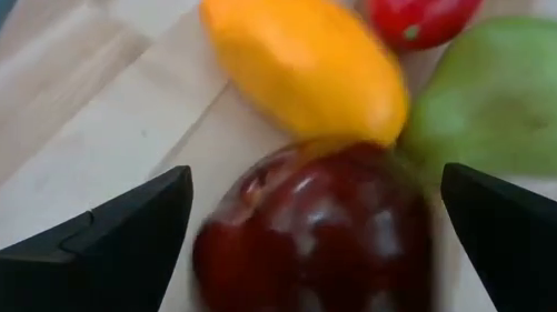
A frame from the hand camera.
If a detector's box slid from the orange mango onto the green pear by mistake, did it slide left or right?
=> Right.
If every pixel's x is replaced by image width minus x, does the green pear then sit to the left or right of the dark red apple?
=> Left.
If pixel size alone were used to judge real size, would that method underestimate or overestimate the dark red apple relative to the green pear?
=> Overestimate.
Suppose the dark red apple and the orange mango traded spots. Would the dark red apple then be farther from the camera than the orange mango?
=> Yes.
